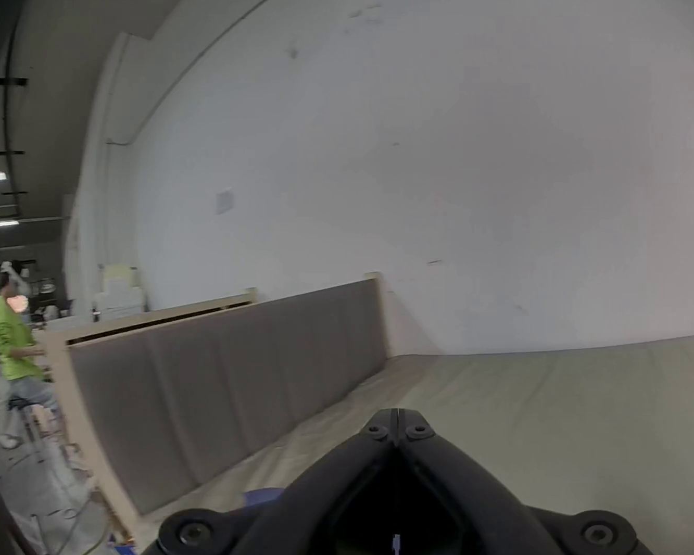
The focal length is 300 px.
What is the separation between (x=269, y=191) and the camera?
5.490ft

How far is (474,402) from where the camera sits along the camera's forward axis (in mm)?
705

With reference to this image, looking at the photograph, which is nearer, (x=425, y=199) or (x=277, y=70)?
(x=425, y=199)

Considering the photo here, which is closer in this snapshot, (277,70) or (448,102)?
(448,102)

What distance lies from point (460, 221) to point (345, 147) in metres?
0.672

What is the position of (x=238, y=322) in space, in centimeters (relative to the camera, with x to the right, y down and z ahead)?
(-26.4, 10.6, 68.5)

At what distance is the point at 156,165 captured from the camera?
8.774 feet

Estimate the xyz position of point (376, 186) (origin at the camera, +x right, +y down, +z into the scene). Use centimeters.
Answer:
(12.4, -41.1, 129.0)

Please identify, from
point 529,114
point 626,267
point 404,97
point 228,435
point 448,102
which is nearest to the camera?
point 228,435

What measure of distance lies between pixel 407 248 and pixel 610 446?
3.383 ft

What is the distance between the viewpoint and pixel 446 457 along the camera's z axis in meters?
0.069

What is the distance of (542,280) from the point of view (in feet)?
3.064

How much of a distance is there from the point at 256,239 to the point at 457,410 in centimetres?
148.9

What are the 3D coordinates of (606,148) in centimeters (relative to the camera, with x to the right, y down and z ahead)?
(93.3, -50.0, 72.6)

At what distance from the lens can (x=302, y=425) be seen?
0.764m

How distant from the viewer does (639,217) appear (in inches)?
27.01

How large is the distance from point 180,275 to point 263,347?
7.079 ft

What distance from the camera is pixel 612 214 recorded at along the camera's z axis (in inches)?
29.59

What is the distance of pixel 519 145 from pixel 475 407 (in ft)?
3.131

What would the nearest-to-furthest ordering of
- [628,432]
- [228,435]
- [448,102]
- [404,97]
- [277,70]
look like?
1. [628,432]
2. [228,435]
3. [448,102]
4. [404,97]
5. [277,70]

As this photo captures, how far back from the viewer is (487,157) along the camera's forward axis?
39.51 inches

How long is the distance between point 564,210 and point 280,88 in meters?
1.696
